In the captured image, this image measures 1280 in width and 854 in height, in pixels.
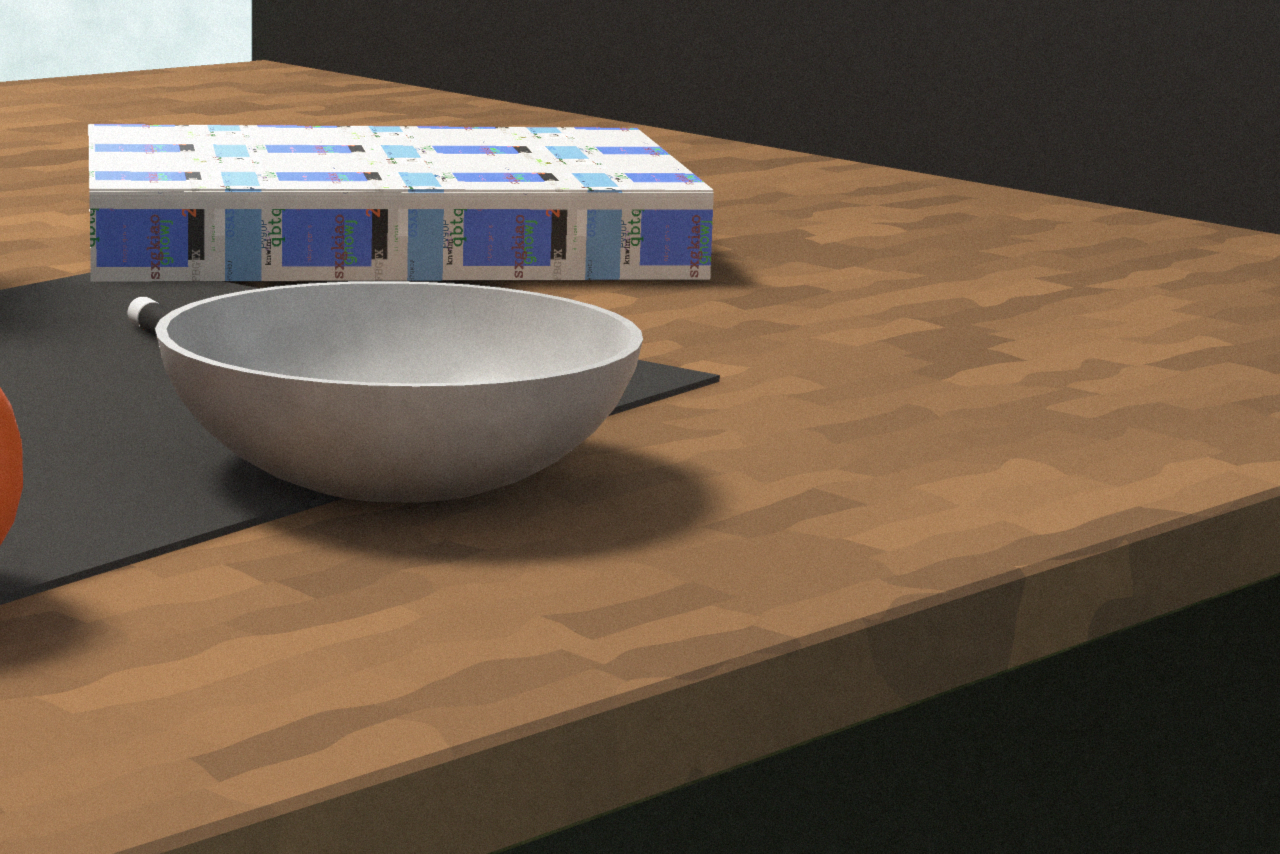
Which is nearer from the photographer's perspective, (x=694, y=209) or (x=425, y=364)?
(x=425, y=364)

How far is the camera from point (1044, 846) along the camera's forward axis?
4.502 feet

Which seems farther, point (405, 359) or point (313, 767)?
point (405, 359)

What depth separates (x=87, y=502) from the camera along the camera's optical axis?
760 mm

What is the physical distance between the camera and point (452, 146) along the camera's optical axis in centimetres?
115.5

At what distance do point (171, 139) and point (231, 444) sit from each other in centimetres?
41.4

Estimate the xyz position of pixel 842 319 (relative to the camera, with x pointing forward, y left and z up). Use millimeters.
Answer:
(1030, -73, 39)

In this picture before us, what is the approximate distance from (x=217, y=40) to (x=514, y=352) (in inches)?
91.79

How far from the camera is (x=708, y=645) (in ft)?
2.196

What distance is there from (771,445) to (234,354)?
0.525ft

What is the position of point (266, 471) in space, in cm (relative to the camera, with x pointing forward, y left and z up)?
(77.0, 10.0, -1.2)

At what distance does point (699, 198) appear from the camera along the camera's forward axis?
107.3 cm

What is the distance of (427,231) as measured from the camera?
1057 millimetres

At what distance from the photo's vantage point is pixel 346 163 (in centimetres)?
110.5

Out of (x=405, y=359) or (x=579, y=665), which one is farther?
(x=405, y=359)

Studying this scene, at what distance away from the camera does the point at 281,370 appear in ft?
2.723

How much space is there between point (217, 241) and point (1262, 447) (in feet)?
1.281
